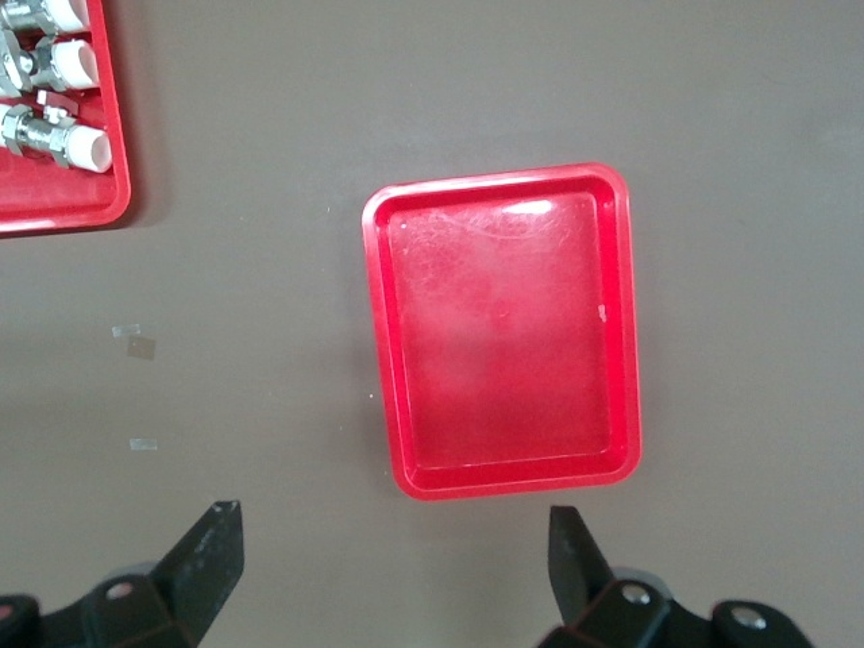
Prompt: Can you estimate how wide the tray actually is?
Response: 10.4 inches

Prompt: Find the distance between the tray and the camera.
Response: 22.0 inches

